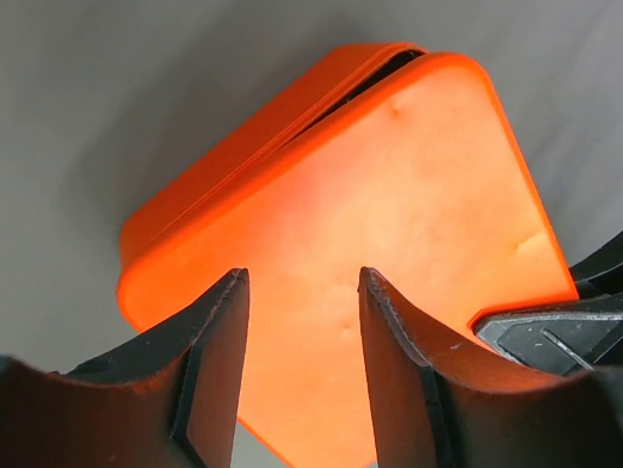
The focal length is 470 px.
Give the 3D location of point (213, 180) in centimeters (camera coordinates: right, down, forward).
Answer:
(-4.4, -2.4, 20.9)

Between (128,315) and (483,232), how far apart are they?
160 mm

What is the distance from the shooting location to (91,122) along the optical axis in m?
0.22

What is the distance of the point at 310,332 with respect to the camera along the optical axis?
218 mm

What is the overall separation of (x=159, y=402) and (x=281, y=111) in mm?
183

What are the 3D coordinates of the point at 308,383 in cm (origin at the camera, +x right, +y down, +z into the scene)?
(-0.2, 7.4, 23.2)

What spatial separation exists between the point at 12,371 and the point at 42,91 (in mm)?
212

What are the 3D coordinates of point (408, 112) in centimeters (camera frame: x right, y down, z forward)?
(3.8, -4.7, 18.2)

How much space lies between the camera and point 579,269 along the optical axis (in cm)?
27.4

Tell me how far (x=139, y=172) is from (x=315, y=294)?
0.368 feet

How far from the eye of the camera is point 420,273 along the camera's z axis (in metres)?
0.22

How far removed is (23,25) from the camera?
0.20 meters

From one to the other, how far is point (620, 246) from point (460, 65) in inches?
6.70

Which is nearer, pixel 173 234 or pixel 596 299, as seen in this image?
pixel 173 234

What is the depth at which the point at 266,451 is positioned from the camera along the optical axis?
1.117 feet

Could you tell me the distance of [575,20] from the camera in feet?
1.04

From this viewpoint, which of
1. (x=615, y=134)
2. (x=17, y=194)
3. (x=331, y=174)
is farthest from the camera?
(x=615, y=134)

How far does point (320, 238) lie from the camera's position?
19.7cm

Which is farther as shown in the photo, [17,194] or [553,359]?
[553,359]

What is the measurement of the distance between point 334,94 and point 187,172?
0.297ft

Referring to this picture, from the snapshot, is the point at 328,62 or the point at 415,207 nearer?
the point at 415,207

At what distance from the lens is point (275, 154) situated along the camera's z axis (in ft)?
0.62

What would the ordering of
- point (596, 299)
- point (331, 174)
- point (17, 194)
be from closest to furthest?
1. point (331, 174)
2. point (17, 194)
3. point (596, 299)
